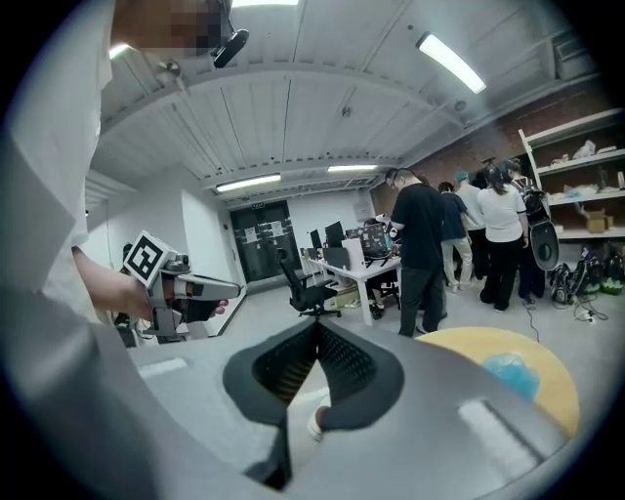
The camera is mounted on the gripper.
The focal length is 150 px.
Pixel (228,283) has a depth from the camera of 23 cm.
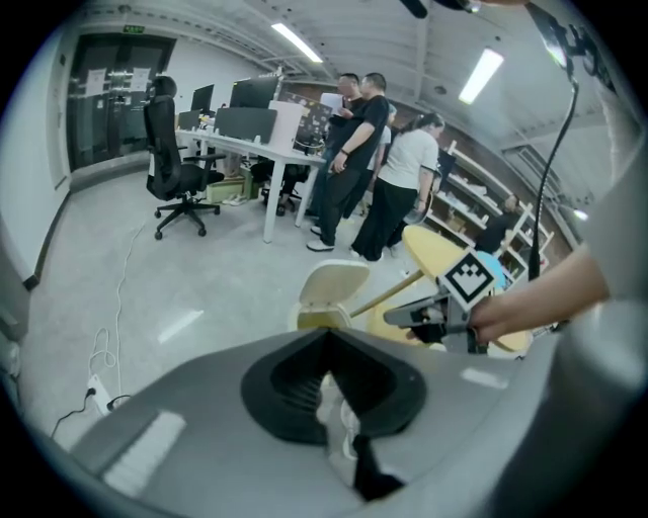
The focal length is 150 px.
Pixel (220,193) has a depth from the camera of 149 cm.
